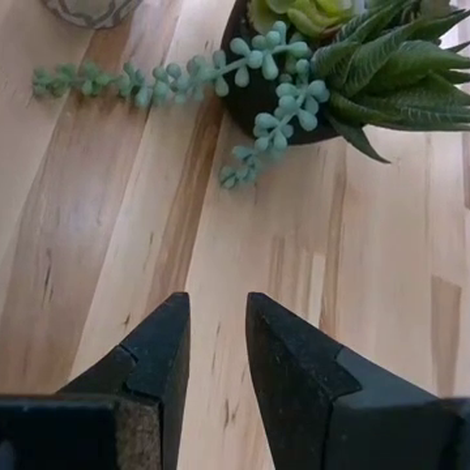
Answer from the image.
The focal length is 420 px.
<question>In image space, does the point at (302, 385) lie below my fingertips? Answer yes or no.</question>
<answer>Yes.</answer>
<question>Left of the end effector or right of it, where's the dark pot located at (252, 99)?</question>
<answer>Right.</answer>
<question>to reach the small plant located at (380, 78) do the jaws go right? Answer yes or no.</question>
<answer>Yes</answer>
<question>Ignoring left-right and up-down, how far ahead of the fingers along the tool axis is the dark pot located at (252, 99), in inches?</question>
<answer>5.7 inches more.</answer>
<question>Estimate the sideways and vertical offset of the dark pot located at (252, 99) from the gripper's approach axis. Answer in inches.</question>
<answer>To center the dark pot located at (252, 99) on the tool axis, the gripper moves 1.0 inches right and 1.9 inches up.</answer>
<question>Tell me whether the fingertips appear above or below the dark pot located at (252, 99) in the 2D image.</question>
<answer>In the 2D image, the fingertips are below the dark pot located at (252, 99).</answer>
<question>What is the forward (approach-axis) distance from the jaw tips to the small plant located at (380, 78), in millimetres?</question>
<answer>Around 105 millimetres forward.</answer>
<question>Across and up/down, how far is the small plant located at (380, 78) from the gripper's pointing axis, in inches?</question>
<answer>The gripper should go 3.0 inches right and 2.3 inches up.</answer>
